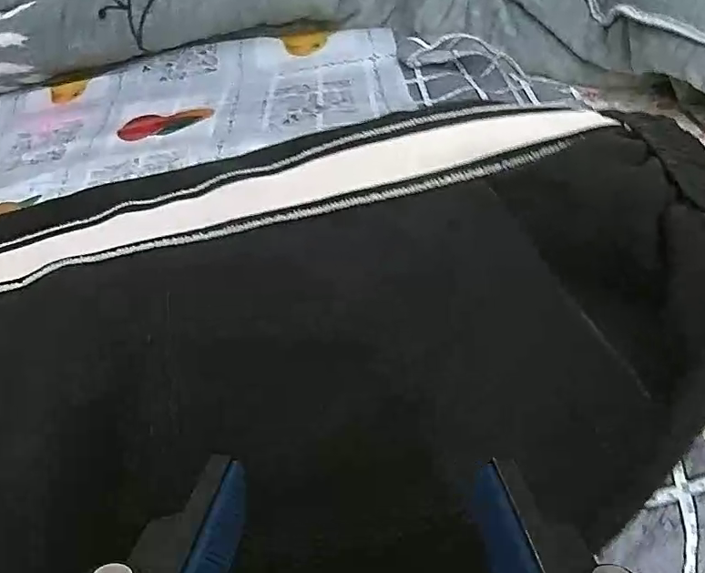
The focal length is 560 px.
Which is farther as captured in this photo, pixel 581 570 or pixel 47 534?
pixel 47 534

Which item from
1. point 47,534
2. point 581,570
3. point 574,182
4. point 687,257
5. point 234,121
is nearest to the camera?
point 581,570

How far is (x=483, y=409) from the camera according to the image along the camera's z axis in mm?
177

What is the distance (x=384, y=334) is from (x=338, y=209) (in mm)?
78

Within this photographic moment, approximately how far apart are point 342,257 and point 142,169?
20.0 cm

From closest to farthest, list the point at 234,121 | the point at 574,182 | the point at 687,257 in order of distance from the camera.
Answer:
the point at 687,257 < the point at 574,182 < the point at 234,121

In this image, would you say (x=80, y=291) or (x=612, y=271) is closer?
(x=612, y=271)

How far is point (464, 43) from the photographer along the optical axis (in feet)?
1.473

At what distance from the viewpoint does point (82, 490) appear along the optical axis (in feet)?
0.546

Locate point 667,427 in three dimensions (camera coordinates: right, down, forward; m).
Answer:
(0.099, 0.043, 0.153)

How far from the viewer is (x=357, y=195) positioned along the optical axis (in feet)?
0.852

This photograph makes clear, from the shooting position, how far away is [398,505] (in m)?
0.161

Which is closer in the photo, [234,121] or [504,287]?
[504,287]

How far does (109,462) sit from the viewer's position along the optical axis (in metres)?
0.175

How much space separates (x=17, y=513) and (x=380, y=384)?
0.136 m

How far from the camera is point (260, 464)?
17.2 centimetres

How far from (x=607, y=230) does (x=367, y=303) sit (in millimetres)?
99

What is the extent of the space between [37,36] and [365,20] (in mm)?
317

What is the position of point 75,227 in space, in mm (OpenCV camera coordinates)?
(-153, -35, 284)

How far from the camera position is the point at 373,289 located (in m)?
0.216

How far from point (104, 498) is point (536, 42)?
465mm

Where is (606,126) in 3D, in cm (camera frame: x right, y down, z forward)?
(12.3, -8.0, 24.8)

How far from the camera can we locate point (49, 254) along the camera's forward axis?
268mm
